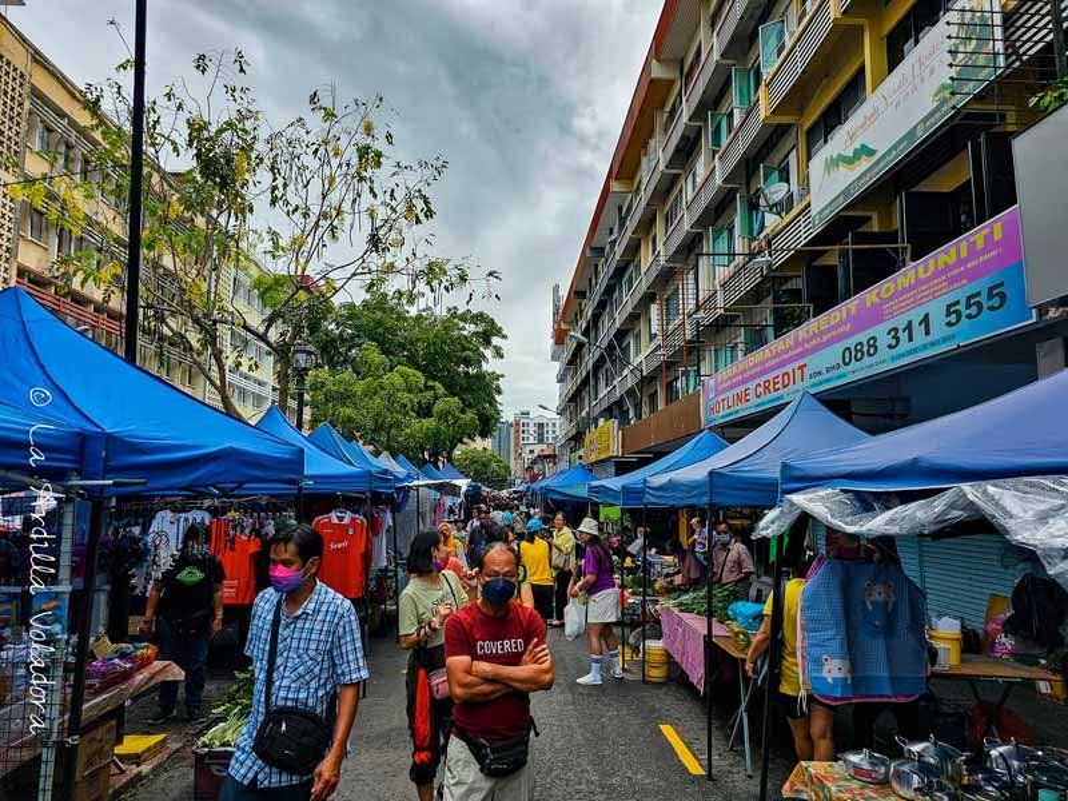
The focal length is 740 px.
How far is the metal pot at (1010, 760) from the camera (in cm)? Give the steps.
Endpoints: (985, 742), (1043, 757)
Real size ≈ 31.2 cm
Size in pixels = √((1043 − 985)² + (757 − 742)²) = 60 px
Distance from the camera = focal length × real size ÷ size in pixels = 740 × 31.2 ÷ 60 = 384.8 cm
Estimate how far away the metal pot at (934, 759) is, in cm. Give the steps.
Endpoints: (900, 739), (964, 775)
Real size ≈ 40.7 cm
Size in pixels = √((964 − 900)² + (775 − 739)²) = 73 px
Distance from the camera = focal length × real size ÷ size in pixels = 740 × 40.7 ÷ 73 = 412.6 cm
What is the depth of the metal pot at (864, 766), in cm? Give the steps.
Endpoints: (839, 757), (888, 774)
Real size ≈ 29.4 cm
Size in pixels = √((888 − 839)² + (774 − 757)²) = 52 px
Distance from the camera = focal length × real size ÷ size in pixels = 740 × 29.4 ÷ 52 = 418.4 cm
